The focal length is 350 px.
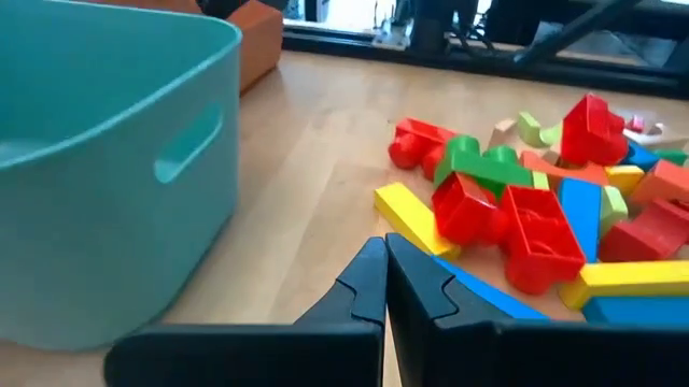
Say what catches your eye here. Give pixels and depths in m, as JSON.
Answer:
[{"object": "teal bin", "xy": [97, 161], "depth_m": 0.117}]

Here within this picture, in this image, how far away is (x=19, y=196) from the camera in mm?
106

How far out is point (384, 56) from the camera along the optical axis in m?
0.522

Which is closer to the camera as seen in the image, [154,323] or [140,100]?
[154,323]

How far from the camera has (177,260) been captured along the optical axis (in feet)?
0.608

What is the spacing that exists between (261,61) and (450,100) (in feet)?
0.783

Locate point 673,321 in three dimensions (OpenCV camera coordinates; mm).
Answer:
(175, 67, 186)

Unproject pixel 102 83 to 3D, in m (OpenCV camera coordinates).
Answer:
(-0.187, -0.087, 0.264)

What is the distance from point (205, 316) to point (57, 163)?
0.377 ft

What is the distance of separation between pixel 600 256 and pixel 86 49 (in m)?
0.394

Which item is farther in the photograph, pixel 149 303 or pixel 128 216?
pixel 149 303

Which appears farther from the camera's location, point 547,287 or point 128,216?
point 547,287

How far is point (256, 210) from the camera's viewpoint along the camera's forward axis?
261 millimetres

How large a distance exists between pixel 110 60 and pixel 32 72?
2.83 inches

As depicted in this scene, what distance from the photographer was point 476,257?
0.767 ft

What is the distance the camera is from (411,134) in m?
0.301

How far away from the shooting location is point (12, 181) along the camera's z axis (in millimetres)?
101

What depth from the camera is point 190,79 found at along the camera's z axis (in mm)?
150
